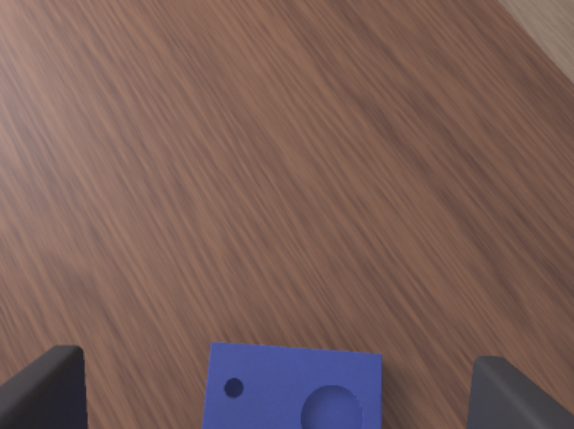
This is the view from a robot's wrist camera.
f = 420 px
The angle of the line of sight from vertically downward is 17 degrees.
